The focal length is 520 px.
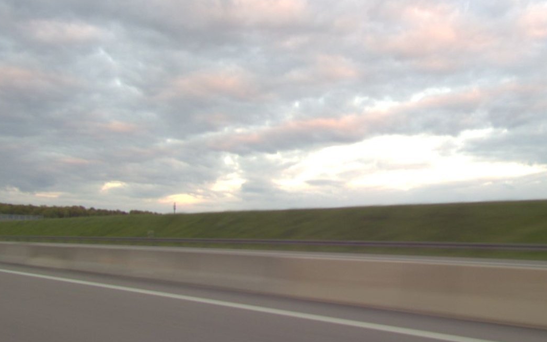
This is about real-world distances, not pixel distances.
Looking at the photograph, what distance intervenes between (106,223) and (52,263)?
173 ft

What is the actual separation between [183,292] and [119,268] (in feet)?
15.0

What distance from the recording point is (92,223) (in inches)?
2886

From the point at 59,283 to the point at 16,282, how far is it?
120 cm

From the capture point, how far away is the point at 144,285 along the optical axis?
13.4 metres

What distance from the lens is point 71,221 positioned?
7985 centimetres

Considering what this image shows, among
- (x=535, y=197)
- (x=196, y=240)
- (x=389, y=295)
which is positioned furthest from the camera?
(x=196, y=240)

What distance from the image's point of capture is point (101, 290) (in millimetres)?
12565

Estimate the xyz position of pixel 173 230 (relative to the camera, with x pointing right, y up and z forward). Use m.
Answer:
(-10.49, -6.17, 56.28)

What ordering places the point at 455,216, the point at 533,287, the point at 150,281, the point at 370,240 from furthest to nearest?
the point at 370,240 → the point at 455,216 → the point at 150,281 → the point at 533,287

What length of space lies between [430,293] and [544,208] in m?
25.6

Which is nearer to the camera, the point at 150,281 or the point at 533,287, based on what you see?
the point at 533,287

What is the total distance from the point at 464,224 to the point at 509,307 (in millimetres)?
26509

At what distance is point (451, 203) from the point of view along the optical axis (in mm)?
35399

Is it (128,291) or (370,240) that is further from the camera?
(370,240)

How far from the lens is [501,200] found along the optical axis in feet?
109

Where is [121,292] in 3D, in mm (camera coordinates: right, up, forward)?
(-3426, -2682, 12018)

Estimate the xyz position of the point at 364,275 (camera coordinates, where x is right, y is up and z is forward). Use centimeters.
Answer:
(164, -183, 920)

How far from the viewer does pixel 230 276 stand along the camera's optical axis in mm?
11916

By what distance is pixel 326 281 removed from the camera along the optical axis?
981 centimetres

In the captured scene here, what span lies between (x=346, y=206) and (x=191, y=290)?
3135 cm

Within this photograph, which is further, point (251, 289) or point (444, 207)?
point (444, 207)

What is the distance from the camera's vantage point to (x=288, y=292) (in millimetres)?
10327
